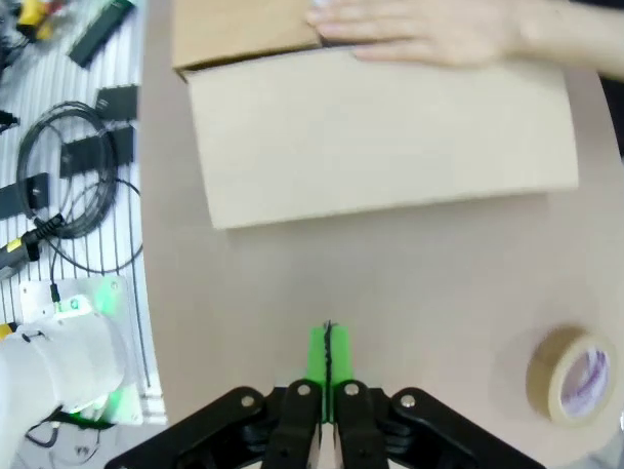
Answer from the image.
Would the spot at [322, 174] be farther from the viewpoint than the spot at [295, 257]? (Y/N)
N.
How much more depth does the spot at [43, 454] have than the spot at [177, 67], in centimetres?
28 cm.
What's the depth to the spot at [300, 201], in centimetres?
28 cm.
I need to know which is nearer the camera, the spot at [514, 82] or the spot at [267, 372].
The spot at [514, 82].
Determine the distance from the spot at [322, 174] to the spot at [300, 201]. Give it in centimetres.
3 cm.
